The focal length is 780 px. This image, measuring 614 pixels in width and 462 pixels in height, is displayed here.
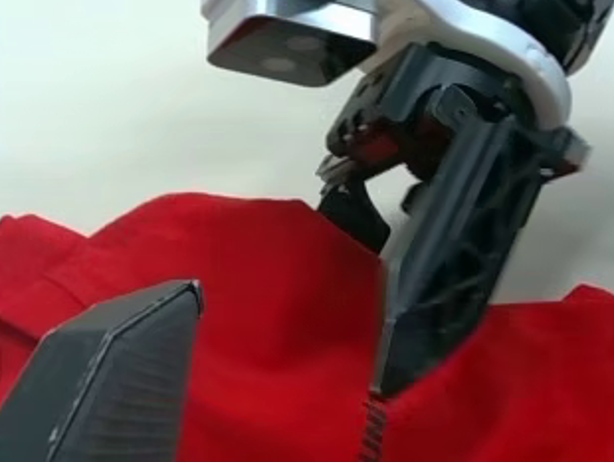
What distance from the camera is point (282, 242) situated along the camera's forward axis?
25.7 centimetres

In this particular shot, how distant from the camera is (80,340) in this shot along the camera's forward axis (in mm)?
77

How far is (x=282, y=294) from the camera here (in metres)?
0.25

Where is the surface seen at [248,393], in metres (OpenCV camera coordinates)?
(-0.016, 0.046, 0.223)

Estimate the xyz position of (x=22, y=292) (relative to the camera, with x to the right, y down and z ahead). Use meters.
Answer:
(-0.088, 0.019, 0.252)

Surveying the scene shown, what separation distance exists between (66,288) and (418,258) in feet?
0.40

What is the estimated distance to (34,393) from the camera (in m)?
0.07

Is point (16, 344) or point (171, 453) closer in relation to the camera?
point (171, 453)

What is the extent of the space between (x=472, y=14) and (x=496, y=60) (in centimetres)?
1.3

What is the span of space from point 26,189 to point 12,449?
0.24 metres

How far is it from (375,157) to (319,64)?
3.3 centimetres

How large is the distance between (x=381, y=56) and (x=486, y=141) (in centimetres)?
4.1

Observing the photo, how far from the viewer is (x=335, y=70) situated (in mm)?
225

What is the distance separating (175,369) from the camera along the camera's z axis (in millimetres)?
93

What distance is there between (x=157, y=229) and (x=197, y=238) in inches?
0.59

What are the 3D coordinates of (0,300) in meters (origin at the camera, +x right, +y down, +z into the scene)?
(-0.094, 0.021, 0.249)

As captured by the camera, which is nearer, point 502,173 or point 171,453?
point 171,453

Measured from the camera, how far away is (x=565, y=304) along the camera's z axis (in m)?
0.26

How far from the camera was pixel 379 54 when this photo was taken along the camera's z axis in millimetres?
217

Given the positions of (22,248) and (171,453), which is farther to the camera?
(22,248)

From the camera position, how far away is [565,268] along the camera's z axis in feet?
0.94
